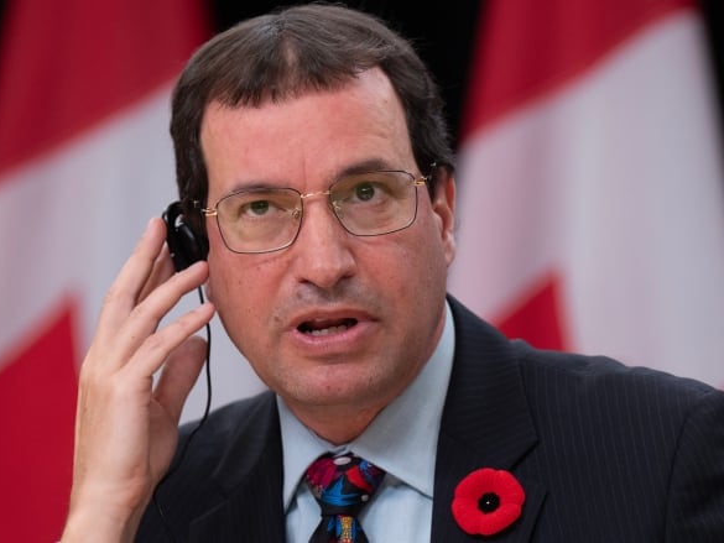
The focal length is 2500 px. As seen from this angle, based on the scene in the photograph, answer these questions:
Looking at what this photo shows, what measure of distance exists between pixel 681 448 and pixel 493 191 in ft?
9.68

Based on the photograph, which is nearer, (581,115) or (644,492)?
(644,492)

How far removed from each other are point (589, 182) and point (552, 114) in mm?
306

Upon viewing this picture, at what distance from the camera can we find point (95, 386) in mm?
4348

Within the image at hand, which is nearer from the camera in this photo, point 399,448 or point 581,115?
point 399,448

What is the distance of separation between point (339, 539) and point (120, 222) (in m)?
3.30

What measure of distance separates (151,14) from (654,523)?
4.08 m

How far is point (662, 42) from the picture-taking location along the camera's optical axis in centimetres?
656

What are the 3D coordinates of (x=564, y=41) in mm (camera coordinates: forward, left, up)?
(6934, -562, 638)

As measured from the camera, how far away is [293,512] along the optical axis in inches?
176

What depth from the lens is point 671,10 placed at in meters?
6.61

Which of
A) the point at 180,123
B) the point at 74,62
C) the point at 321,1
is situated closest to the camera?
the point at 180,123

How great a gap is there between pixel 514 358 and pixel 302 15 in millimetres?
724

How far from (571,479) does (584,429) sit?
13cm

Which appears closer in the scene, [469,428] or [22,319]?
[469,428]

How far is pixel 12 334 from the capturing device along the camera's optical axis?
23.8 feet

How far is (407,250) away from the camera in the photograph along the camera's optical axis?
4131 mm

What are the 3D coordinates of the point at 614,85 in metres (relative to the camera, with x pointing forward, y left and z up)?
(6.72, -0.68, 0.50)

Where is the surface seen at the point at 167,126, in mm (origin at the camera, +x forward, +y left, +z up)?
(7467, 581, 433)

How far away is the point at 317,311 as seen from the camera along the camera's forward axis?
13.1 ft

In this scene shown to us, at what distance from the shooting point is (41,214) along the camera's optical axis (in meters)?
7.43

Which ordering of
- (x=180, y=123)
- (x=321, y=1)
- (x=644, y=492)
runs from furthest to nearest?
(x=321, y=1) → (x=180, y=123) → (x=644, y=492)

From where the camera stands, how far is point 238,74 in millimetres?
4251
